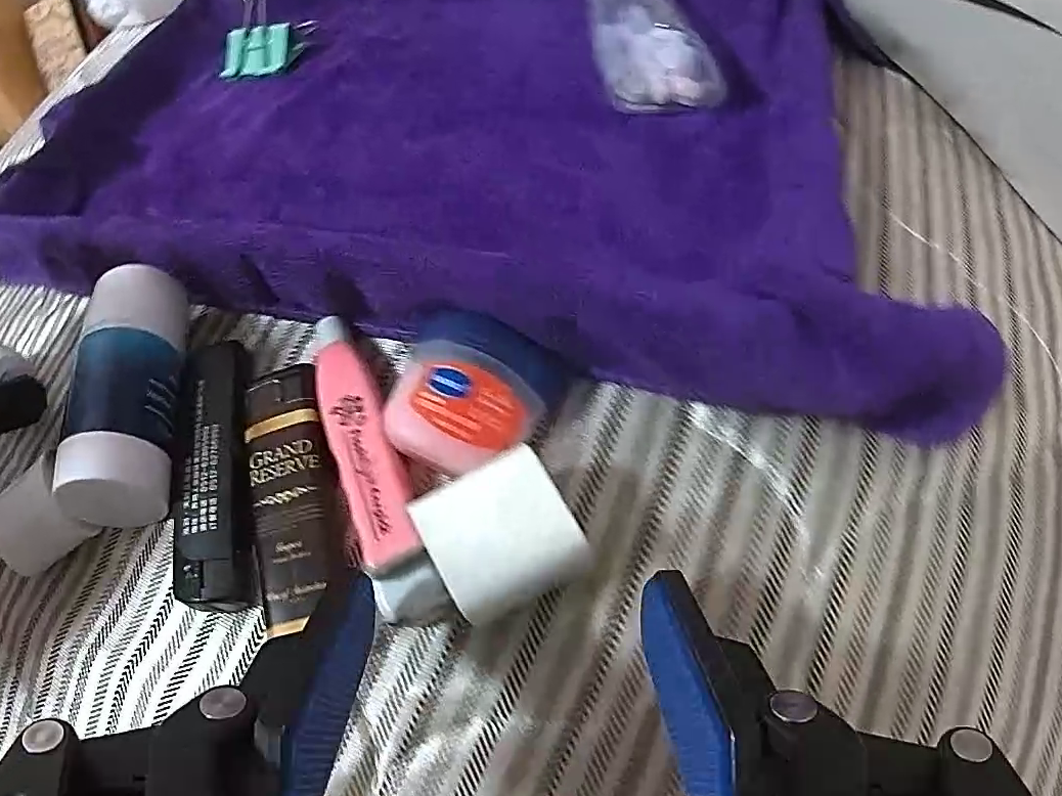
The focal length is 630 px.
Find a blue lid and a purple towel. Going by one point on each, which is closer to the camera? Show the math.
Blue lid: at (532, 361), depth ≈ 14.5 cm
Purple towel: at (446, 149), depth ≈ 20.3 cm
Depths: 14.5 < 20.3
Answer: blue lid
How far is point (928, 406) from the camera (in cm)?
11.9
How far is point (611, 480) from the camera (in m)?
0.147
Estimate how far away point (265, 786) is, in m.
0.064
